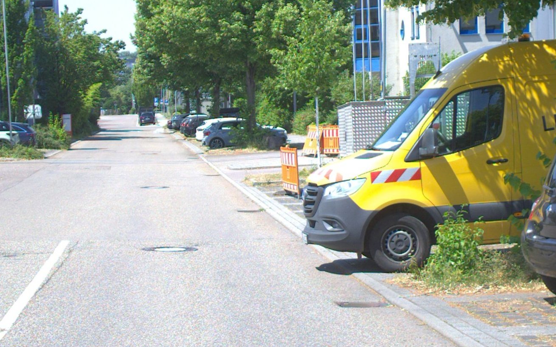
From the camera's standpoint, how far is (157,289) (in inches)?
617

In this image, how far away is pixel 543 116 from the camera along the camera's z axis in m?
16.7

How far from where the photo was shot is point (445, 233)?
54.8ft

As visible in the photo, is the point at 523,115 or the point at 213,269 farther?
the point at 213,269

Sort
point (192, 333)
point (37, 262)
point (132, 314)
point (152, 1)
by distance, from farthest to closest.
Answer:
point (152, 1) → point (37, 262) → point (132, 314) → point (192, 333)

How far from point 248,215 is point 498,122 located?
10286 mm

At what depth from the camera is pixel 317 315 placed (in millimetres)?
13278

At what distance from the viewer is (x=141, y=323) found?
42.0 feet

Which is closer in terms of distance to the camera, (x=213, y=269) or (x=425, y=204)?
(x=425, y=204)

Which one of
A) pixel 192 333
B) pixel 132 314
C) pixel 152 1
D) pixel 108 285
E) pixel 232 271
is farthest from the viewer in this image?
pixel 152 1

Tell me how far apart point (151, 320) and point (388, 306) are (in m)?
2.47

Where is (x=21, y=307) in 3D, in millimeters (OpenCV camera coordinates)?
(-2519, 1303, 14238)

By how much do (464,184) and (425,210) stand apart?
1.88 feet

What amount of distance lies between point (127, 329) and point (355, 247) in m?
4.70

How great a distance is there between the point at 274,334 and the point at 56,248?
956 centimetres

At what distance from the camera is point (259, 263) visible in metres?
18.6

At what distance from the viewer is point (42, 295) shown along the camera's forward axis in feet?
49.6

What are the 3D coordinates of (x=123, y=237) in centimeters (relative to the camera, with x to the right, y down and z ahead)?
(-244, 101, 2303)

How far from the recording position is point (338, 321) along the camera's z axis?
12843mm

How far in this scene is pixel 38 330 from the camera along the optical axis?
12438mm

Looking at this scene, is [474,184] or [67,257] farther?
[67,257]

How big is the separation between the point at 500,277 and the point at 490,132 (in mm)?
4031

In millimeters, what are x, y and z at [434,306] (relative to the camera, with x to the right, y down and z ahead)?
(1458, 1233, 13614)
